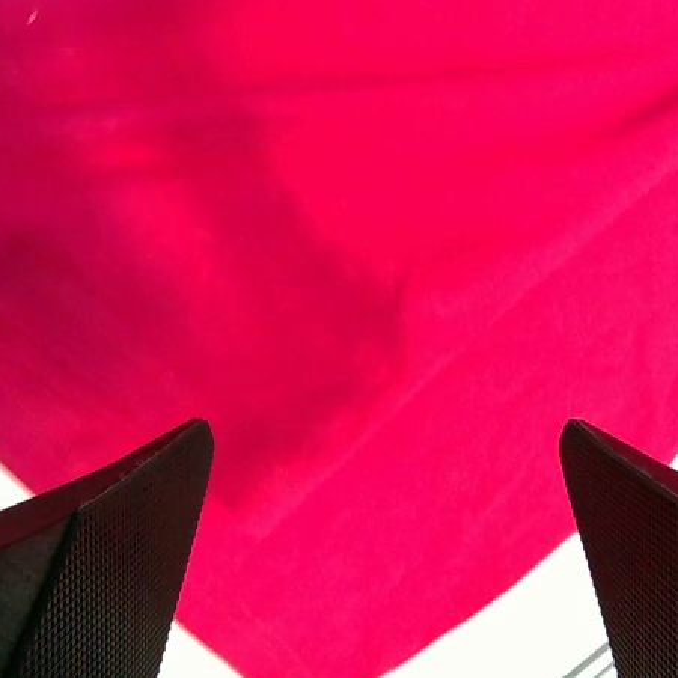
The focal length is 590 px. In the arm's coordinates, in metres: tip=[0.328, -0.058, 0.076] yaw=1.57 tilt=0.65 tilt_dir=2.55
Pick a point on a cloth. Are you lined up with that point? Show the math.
Cloth: pixel (387, 238)
Spot straight below the gripper: (313, 358)
Offset right in the image ≈ 0.027 m
Offset up in the image ≈ 0.039 m
Image right, in the arm's axes = (cos(yaw), sin(yaw)) = (cos(1.57), sin(1.57)) = (0.001, 1.000)
Image up, in the arm's axes = (-sin(yaw), cos(yaw)) = (-1.000, 0.001)
Move = offset right × image right + offset up × image up = 0.027 × (0.001, 1.000) + 0.039 × (-1.000, 0.001) = (-0.039, 0.027) m
Target = tip + move = (0.328, -0.058) + (-0.039, 0.027) = (0.289, -0.031) m
Length of the move = √((-0.039)² + 0.027²) = 0.047 m
Lined up (within 0.02 m)? 0.047 ≥ 0.02, so no
